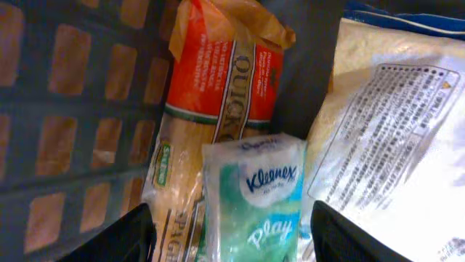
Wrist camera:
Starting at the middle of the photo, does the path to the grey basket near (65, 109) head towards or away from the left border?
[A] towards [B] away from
A
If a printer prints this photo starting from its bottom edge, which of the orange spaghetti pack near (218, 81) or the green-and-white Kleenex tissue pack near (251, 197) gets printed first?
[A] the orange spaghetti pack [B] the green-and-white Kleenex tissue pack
B
